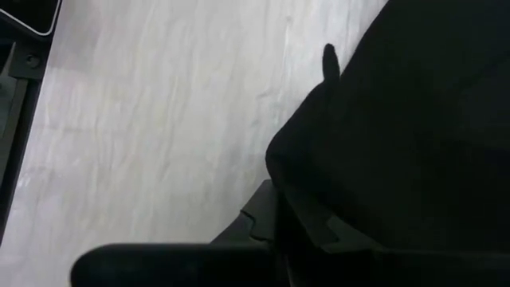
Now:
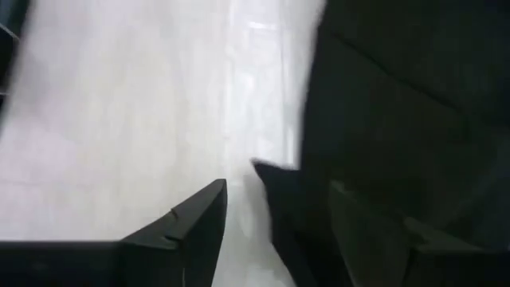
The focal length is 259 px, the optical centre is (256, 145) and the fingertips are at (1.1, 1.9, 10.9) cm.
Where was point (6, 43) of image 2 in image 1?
out of view
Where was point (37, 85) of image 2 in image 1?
[82, 29]
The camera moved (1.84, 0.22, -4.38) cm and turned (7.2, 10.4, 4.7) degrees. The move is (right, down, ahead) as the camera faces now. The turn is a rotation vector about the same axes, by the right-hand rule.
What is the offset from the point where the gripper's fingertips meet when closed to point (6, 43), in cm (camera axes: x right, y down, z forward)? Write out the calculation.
Same point in image 1: out of view, so can't triangulate
Estimated depth ≈ 17.2 cm
Right of the camera ≈ -16.8 cm
Down from the camera ≈ -6.8 cm
From the fingertips = (right, down, depth) - fingertips = (-16.8, -6.8, 17.2) - (1.1, 1.9, 10.9) = (-17.9, -8.7, 6.3) cm
If I closed now, would that point be between the fingertips? no
